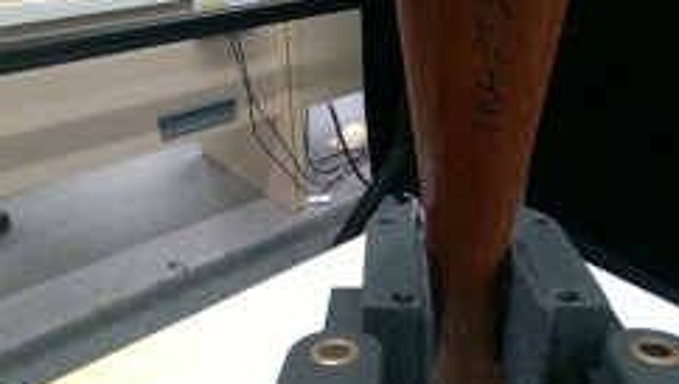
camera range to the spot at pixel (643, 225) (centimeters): 146
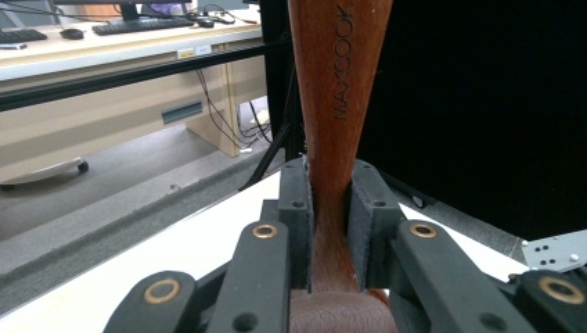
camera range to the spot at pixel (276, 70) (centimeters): 172
